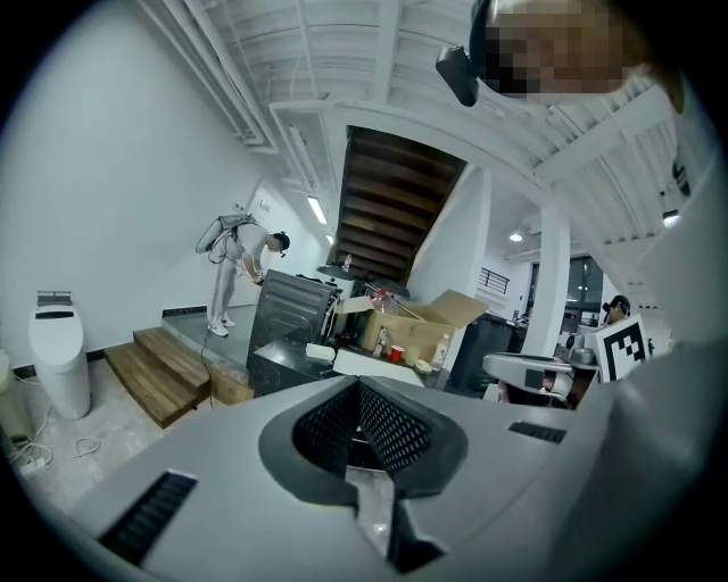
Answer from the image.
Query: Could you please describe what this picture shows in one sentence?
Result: A fisheye view from a gripper shows a white-walled indoor space with a person bending over on a raised platform, a cluttered area with an open cardboard box, a staircase overhead, a white toilet on the left, and other people at the right and upper edges.
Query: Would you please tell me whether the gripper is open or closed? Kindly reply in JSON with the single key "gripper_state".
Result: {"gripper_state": "open"}
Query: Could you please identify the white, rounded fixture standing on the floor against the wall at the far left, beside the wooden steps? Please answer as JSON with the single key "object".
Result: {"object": "toilet"}
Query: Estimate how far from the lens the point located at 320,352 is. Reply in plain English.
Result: Seen from the camera, the point located at 320,352 lies at a depth of 2.3 ft.
